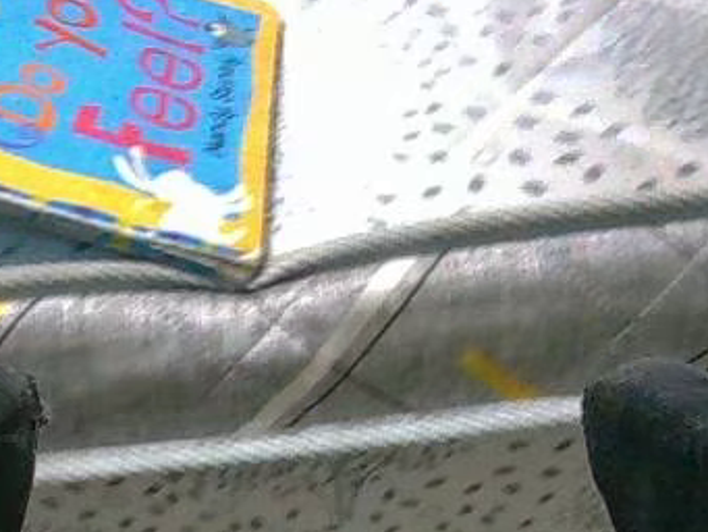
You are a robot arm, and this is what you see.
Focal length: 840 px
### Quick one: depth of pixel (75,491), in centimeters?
29.8 cm

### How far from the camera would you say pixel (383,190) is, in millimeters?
303 mm

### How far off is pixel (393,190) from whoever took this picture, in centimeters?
30.3 cm

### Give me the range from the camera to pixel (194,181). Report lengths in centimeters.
28.8 cm

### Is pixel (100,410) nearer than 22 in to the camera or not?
Yes

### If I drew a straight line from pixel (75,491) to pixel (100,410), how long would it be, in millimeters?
40 mm

